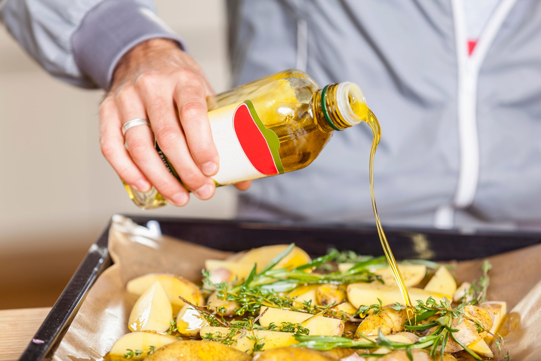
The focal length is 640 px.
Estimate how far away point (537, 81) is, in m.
0.666
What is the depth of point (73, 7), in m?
0.594
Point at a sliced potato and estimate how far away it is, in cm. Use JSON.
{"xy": [384, 294], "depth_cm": 49.9}
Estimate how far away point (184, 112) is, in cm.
46.5
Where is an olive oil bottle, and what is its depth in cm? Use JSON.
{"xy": [280, 134], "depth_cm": 46.5}
